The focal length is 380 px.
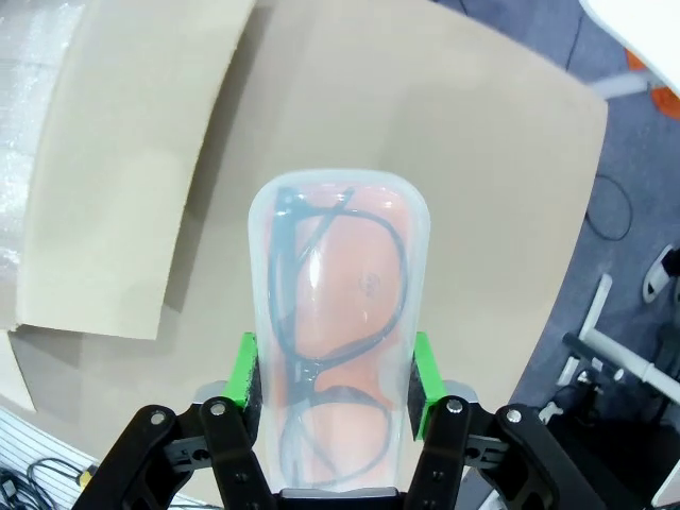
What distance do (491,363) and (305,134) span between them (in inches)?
11.42

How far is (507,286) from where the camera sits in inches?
13.98

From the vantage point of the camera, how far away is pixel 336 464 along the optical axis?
138mm

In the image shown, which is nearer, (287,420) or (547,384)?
(287,420)

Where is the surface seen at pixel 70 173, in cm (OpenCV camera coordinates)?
(-19.6, -6.4, 22.6)

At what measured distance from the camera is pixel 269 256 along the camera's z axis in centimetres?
12.3

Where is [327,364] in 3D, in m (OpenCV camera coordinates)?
(-0.004, 0.035, 0.129)

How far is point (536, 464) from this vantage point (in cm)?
7.9

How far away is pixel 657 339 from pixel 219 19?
2.050m

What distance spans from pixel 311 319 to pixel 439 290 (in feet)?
0.812

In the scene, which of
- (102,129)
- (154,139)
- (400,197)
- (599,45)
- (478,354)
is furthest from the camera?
(599,45)

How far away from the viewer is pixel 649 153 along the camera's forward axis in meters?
1.203

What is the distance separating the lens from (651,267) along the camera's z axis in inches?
50.81

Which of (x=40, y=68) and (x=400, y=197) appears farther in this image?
(x=40, y=68)

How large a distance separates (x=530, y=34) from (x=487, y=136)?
1.196 m

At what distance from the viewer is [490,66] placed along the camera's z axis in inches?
12.29

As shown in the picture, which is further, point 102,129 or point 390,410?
point 102,129

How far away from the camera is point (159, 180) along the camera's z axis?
269 millimetres

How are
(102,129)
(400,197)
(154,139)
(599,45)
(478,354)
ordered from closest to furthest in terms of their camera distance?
(400,197) → (102,129) → (154,139) → (478,354) → (599,45)

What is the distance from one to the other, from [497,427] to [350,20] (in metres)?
0.333

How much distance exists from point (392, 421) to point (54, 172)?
0.894 feet

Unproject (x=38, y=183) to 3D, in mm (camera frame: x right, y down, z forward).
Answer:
(-222, -58, 217)

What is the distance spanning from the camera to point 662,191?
1.238m
